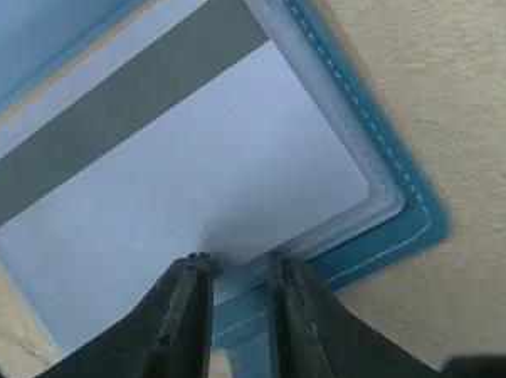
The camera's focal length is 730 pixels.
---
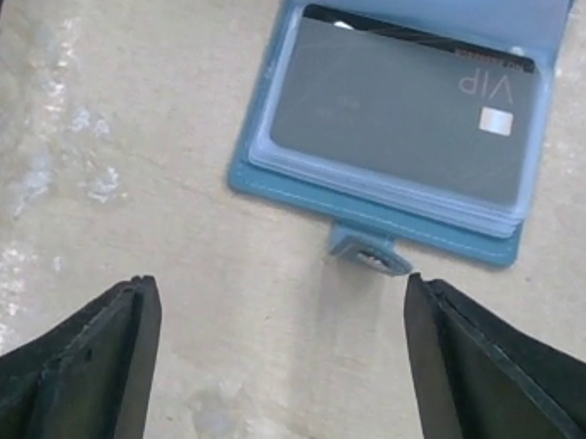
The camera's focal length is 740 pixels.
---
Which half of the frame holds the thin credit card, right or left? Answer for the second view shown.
right
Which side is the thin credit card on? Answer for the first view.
left
